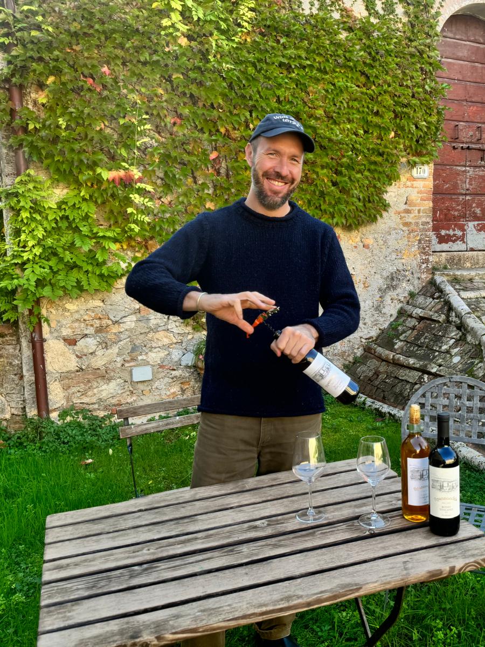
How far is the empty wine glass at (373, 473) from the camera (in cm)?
182.7
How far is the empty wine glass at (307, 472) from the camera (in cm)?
183.0
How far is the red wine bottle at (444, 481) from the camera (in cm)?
167.4
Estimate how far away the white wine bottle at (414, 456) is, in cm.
177.0
